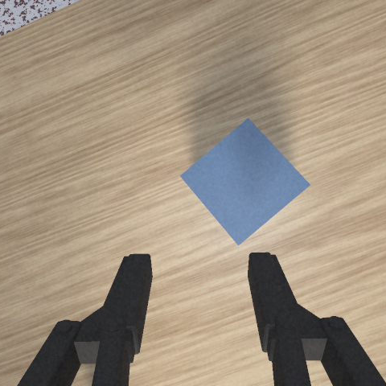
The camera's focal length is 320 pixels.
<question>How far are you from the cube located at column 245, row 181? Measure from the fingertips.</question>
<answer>2.2 in</answer>
